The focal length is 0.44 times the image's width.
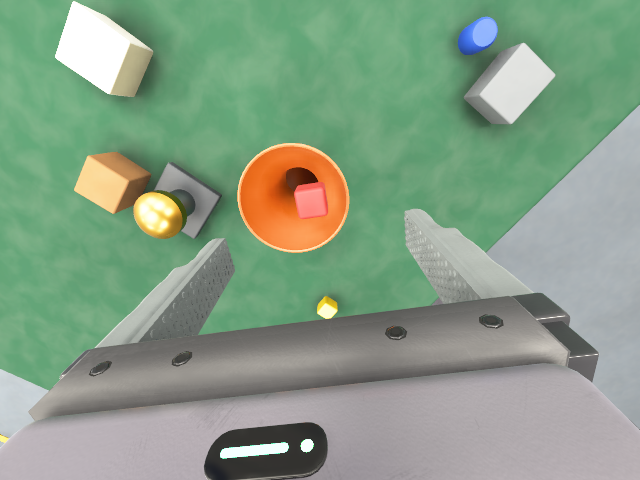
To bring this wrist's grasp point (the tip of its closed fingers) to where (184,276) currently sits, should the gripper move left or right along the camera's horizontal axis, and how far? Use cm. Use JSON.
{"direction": "left", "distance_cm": 6.1}

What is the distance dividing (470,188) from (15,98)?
2.244 feet

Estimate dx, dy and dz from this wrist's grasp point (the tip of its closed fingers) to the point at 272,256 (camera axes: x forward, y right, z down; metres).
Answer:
(0.326, -0.080, 0.027)

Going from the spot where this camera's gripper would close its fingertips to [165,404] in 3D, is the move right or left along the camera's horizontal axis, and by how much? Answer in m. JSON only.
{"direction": "left", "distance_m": 0.029}

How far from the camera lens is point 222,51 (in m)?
0.398

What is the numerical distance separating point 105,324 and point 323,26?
2.095ft

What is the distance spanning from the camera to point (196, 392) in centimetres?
6.0

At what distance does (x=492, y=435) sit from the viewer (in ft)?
0.140

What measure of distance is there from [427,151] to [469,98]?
0.083 metres

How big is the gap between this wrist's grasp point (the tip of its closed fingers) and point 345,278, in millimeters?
349

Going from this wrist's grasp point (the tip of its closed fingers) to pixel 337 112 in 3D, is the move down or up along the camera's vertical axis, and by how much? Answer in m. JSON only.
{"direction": "up", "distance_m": 0.184}

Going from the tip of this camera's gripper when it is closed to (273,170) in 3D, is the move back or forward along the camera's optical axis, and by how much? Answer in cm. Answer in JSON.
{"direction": "forward", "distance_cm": 16.6}

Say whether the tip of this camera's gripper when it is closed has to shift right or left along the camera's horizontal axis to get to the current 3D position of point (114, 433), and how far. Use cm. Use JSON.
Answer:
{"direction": "left", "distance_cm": 3.5}

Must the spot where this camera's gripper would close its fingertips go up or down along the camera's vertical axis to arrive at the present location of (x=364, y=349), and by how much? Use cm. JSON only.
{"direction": "down", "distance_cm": 2.2}

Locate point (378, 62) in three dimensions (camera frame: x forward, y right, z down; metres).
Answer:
(0.399, 0.079, -0.239)

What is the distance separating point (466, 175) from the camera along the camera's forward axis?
1.486 ft

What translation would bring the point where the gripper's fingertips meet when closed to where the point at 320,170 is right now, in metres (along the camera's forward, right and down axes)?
(0.163, 0.003, -0.083)

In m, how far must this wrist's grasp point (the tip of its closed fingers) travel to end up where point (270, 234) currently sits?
0.172

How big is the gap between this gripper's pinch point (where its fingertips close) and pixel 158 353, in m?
0.121

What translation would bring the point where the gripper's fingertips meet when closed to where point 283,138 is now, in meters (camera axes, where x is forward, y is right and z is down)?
(0.253, -0.052, -0.152)
